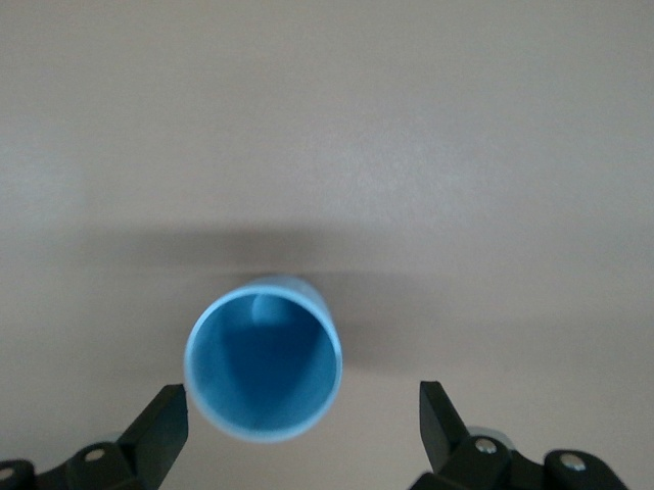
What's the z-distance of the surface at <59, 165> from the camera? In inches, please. About 11.2 in.
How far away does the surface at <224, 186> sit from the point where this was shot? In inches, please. Its depth is about 11.3 in.
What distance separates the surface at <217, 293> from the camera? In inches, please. Roughly 11.6 in from the viewpoint.
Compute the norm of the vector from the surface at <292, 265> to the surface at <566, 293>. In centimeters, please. Best guess: 20.5 cm.
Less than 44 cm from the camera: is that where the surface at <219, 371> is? yes
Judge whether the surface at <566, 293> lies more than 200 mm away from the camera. yes
